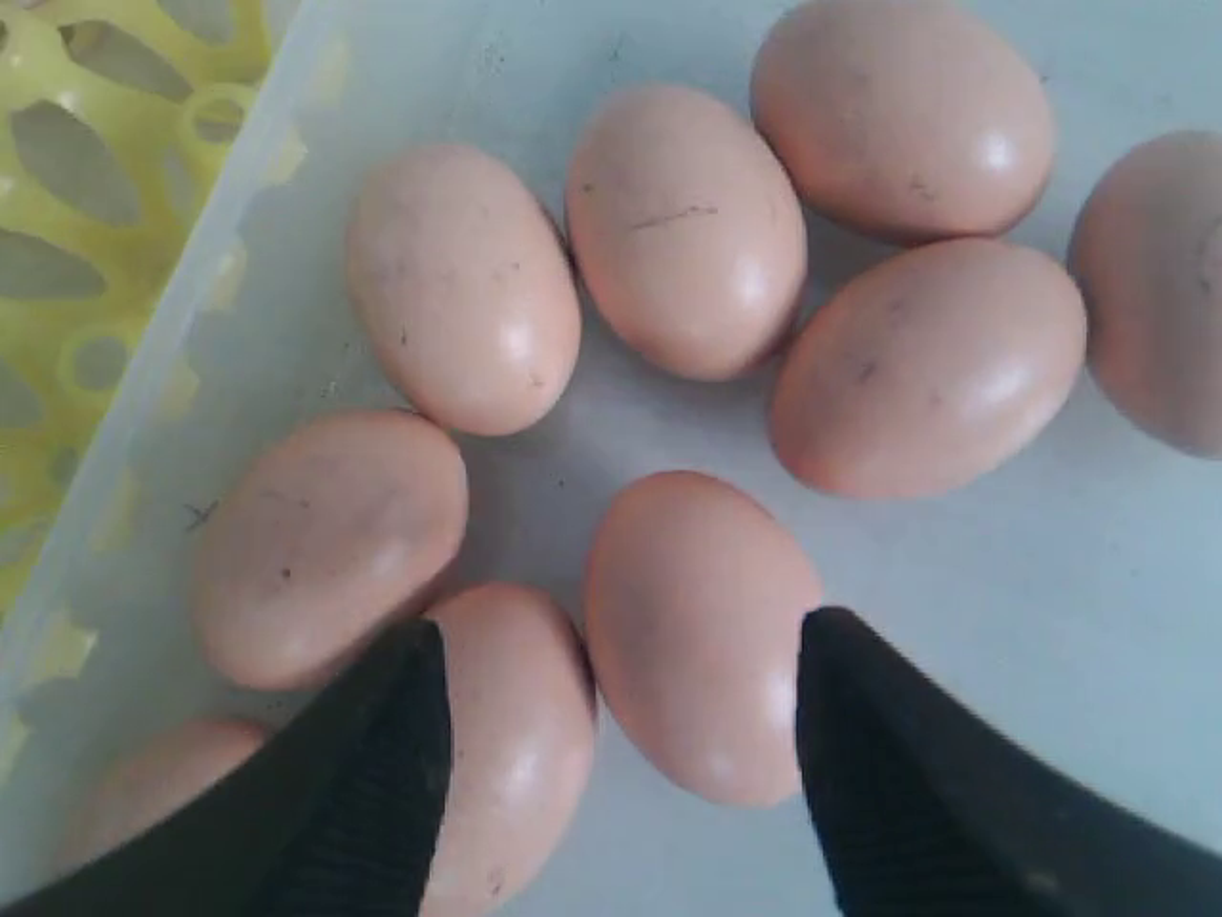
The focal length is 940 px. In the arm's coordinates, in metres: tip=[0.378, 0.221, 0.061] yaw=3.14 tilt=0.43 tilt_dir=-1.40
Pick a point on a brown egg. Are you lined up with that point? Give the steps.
Brown egg: at (684, 214)
Where the gripper would land: (630, 640)
Gap right in the image ~ 0.008 m
Gap up in the image ~ 0.074 m
Image right, in the arm's axes = (cos(yaw), sin(yaw)) = (cos(3.14), sin(3.14)) = (-1.000, 0.002)
Image up, in the arm's axes = (-sin(yaw), cos(yaw)) = (-0.002, -1.000)
Move = gap right * image right + gap up * image up = 0.008 * (-1.000, 0.002) + 0.074 * (-0.002, -1.000) = (-0.008, -0.074) m
Target = tip + move = (0.378, 0.221) + (-0.008, -0.074) = (0.370, 0.147) m
Length of the move = sqrt((-0.008)**2 + (-0.074)**2) = 0.074 m
Lined up (within 0.02 m)? 0.074 >= 0.02, so no
